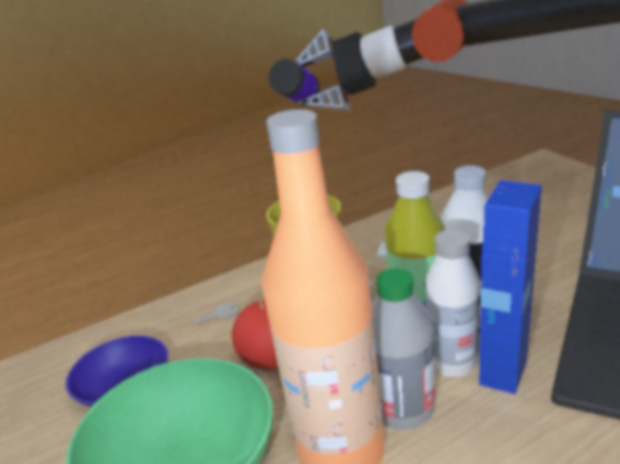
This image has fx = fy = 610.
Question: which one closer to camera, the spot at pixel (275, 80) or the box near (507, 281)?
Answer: box near (507, 281)

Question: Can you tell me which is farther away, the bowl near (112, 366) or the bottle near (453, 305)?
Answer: bowl

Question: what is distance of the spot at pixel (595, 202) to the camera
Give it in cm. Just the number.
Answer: 66.9

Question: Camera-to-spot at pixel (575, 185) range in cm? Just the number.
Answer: 88.4

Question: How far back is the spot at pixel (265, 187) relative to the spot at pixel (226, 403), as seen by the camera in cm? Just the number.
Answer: 222.5

